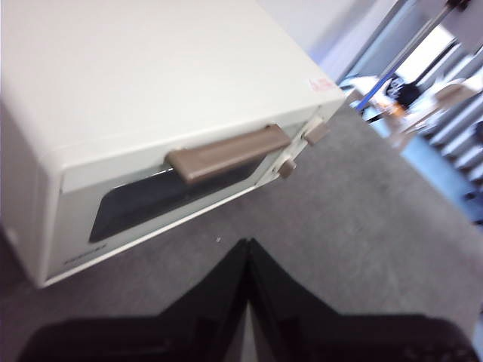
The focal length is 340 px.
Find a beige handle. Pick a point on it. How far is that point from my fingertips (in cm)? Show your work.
Where the fingertips would meet: at (249, 263), depth ≈ 12.3 cm
Beige handle: at (226, 153), depth ≈ 28.0 cm
Forward = object depth − fingertip depth = 28.0 − 12.3 = 15.7 cm
Right of the fingertips ≈ -1.8 cm
Down from the fingertips ≈ -5.3 cm
Total distance = √(forward² + right² + down²) = √(15.7² + (-1.8)² + (-5.3)²) = 16.7 cm
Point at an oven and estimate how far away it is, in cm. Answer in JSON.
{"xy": [150, 112], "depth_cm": 24.8}
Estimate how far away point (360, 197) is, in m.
0.682
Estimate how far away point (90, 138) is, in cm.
20.9
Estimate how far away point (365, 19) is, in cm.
129.5
